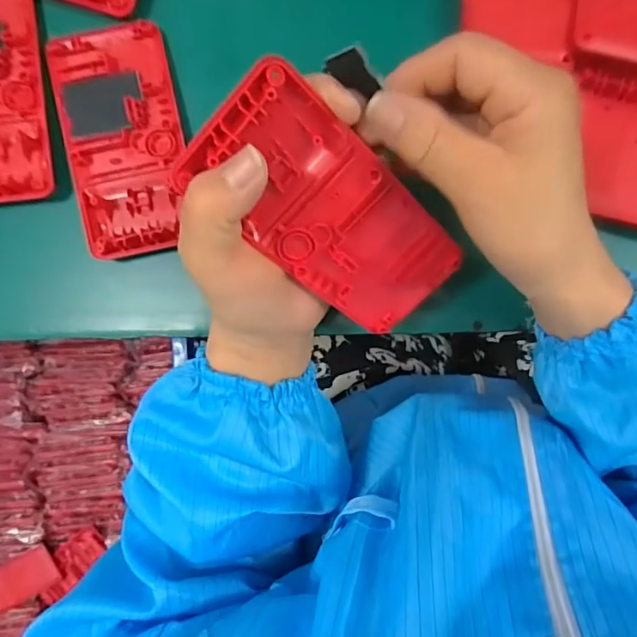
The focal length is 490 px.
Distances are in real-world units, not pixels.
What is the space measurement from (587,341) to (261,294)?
0.466ft

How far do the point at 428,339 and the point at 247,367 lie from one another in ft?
1.121

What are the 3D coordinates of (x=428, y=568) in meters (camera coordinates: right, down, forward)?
(0.049, 0.108, 0.199)

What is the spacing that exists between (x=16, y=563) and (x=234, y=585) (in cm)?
74.4

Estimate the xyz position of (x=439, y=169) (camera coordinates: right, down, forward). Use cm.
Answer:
(4.7, -5.4, 18.0)

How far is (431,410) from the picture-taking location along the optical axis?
0.873 ft

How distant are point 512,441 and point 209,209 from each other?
0.183 metres

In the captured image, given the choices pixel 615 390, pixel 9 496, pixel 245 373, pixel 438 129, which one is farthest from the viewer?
pixel 9 496

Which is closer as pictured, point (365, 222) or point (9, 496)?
point (365, 222)

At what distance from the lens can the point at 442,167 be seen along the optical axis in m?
0.180

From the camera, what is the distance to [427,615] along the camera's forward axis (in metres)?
0.180

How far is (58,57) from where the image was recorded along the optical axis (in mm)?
304

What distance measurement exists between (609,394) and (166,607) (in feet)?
0.769

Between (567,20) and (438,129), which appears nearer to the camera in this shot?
(438,129)

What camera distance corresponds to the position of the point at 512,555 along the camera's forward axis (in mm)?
195

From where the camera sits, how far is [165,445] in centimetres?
26.2

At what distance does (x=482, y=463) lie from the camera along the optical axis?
0.239 meters

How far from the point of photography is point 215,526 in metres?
0.244

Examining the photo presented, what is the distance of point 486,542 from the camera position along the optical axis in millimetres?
205

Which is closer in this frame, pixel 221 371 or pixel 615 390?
pixel 615 390

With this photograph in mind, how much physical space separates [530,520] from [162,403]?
18.8 cm

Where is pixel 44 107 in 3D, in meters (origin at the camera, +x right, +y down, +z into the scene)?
(-0.140, -0.110, 0.305)

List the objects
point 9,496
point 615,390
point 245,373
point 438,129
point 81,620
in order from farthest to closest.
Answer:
point 9,496 > point 81,620 > point 245,373 > point 615,390 > point 438,129
